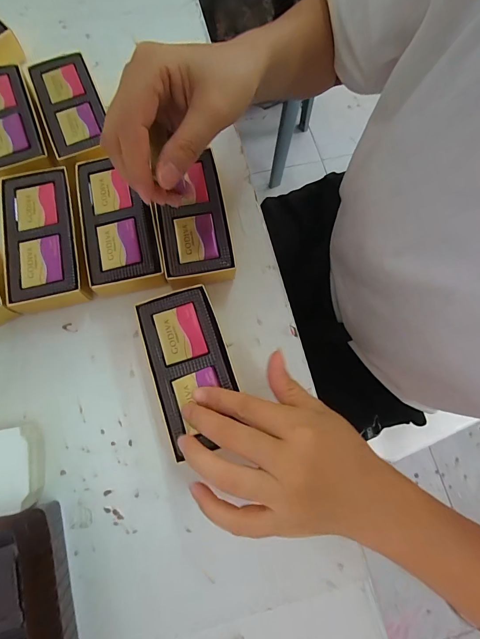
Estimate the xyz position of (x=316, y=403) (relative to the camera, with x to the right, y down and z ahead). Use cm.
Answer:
(4.9, 5.4, 23.0)

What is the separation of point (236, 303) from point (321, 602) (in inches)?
8.41

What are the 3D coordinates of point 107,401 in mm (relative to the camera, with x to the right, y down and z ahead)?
(-104, 62, 259)

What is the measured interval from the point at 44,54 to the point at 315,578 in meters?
0.56

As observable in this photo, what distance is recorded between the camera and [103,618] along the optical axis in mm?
233

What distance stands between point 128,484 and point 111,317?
0.13 m

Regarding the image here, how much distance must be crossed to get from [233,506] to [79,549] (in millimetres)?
125

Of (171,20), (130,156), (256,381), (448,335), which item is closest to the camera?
(130,156)

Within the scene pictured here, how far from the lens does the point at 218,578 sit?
0.24 metres

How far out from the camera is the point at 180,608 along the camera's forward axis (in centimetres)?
23.8

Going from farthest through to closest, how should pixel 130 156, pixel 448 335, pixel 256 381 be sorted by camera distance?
pixel 256 381
pixel 448 335
pixel 130 156

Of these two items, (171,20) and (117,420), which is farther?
(171,20)

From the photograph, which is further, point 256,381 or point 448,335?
point 256,381

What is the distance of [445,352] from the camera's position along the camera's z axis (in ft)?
0.81

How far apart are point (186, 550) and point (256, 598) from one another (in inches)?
2.18

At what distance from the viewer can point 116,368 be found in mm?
266

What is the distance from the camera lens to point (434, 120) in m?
0.20

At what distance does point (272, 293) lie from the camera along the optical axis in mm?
289

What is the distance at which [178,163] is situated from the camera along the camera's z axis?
0.586ft

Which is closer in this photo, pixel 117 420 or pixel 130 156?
pixel 130 156

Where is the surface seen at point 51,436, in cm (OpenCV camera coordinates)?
(-14.2, 8.6, 25.0)

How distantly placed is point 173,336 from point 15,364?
0.432ft

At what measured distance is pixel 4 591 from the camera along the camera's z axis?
0.19m
